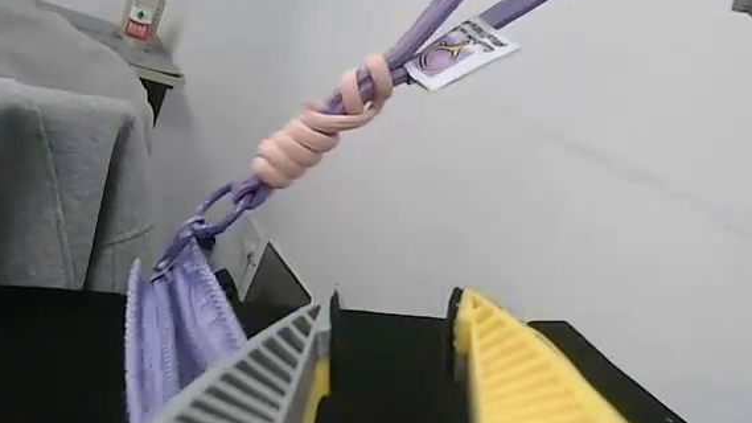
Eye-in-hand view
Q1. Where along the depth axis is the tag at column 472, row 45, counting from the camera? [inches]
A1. Depth: 7.9 in.

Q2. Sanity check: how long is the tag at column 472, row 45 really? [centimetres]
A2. close to 3.4 cm

